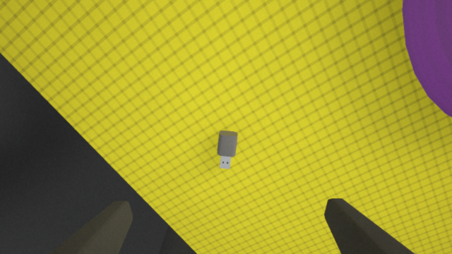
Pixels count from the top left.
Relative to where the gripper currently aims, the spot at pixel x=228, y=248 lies 0.2 centimeters to the right and 12.3 centimeters down.
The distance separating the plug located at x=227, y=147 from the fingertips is 5.9 centimeters.
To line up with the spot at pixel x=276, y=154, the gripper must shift right.
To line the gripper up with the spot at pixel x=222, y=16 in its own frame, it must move 9.0 centimeters up.
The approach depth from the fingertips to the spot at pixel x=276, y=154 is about 6.9 centimeters.
